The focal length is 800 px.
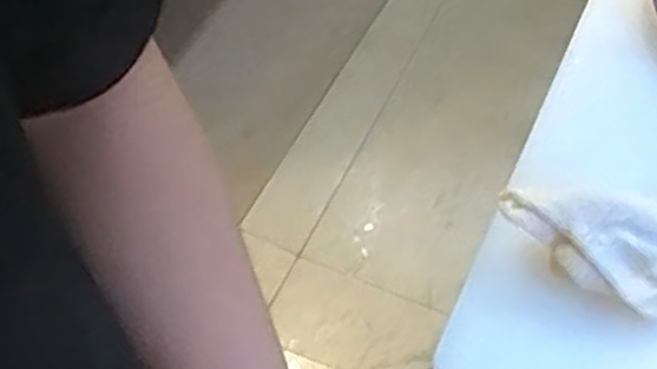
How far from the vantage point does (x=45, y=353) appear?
0.345 m

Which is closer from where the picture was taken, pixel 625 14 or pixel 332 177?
pixel 625 14

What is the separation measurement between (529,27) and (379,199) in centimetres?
50.2

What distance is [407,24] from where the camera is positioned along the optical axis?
191.9 cm

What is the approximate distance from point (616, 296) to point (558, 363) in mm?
57

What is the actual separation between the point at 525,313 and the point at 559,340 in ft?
0.093

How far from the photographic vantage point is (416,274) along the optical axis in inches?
60.91

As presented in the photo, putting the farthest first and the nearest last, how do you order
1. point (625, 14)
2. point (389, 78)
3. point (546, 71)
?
point (389, 78)
point (546, 71)
point (625, 14)

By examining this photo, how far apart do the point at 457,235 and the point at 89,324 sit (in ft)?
4.150

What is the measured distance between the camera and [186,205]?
402mm

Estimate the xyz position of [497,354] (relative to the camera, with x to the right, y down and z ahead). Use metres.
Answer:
(0.108, 0.109, 0.497)

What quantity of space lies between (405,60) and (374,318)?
656mm

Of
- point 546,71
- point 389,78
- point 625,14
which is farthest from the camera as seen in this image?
point 389,78

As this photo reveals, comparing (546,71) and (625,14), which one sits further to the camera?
(546,71)

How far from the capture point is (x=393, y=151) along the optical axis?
1.755 m

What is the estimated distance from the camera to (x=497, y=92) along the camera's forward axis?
169.2cm

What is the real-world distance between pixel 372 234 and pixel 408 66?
44.1 centimetres

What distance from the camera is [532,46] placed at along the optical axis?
169.4 cm

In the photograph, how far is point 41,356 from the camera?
344 millimetres

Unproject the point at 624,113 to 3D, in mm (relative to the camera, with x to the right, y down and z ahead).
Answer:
(263, -64, 680)

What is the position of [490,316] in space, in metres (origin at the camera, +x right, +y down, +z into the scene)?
(0.105, 0.086, 0.507)

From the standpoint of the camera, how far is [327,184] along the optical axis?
69.25 inches
